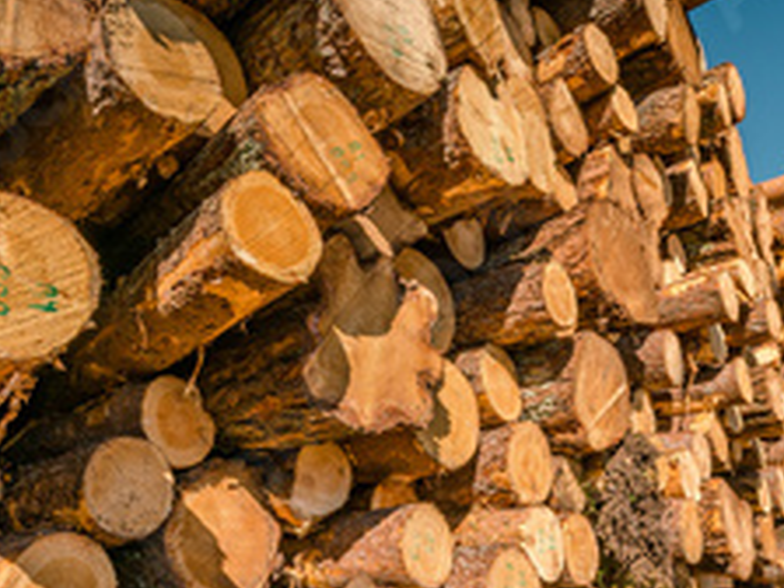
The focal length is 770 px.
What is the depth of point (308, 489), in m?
2.438
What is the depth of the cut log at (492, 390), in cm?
279.9
